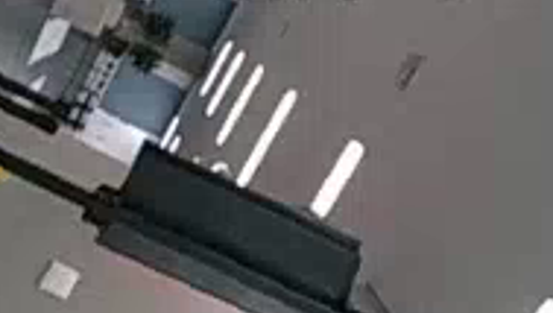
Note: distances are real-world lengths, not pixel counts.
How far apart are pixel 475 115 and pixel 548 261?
41.37 inches

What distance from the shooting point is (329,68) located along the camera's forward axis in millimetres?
5816

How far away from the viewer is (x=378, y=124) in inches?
170.18

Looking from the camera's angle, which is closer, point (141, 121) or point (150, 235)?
point (150, 235)

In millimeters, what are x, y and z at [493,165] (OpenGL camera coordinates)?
(930, -38, -3012)

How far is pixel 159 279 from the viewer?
239.5cm

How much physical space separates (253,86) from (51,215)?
231.78 inches

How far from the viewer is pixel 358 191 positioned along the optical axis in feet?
13.432

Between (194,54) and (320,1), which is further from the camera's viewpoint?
(194,54)

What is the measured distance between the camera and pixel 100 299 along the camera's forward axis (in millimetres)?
2366

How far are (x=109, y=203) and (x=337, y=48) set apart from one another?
4.518 metres

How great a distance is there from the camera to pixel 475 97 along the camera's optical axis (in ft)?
11.212

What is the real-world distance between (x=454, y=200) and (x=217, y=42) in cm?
872.9

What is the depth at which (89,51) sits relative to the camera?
9295 millimetres

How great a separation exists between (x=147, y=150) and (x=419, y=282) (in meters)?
1.810

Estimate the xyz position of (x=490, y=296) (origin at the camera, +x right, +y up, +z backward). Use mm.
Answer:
(799, -540, -2624)

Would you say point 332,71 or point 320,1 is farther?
point 320,1

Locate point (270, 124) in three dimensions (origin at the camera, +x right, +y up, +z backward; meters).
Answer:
(-0.084, 0.331, -6.588)

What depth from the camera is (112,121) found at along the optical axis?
37.028 feet

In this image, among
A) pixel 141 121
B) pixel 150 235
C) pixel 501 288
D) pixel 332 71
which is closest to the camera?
pixel 150 235

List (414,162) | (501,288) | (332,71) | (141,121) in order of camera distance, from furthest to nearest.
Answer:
(141,121), (332,71), (414,162), (501,288)

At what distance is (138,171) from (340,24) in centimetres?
473.0

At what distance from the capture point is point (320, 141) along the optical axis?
16.843 ft
